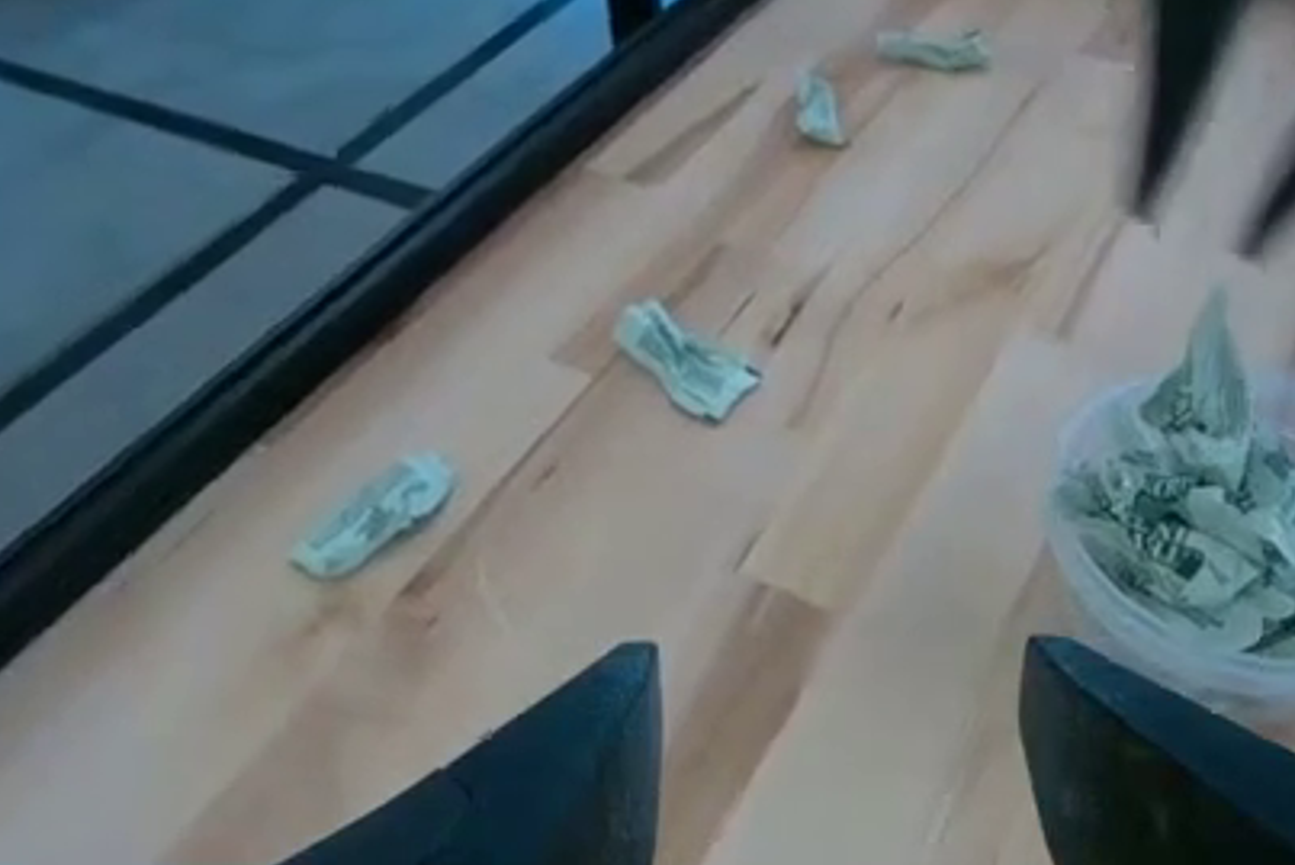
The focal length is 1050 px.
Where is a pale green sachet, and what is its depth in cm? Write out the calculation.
Pixel: (403, 496)
Edge pixels: (304, 569), (448, 466)
Size in the image = sqrt((448 - 304)^2 + (569 - 466)^2) = 177 px
True size ≈ 5.7 cm
Distance = focal length * true size / size in the image = 1050 * 5.7 / 177 = 33.8 cm
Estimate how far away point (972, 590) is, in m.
0.318
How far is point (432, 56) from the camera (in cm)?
238.7
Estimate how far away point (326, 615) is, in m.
0.325
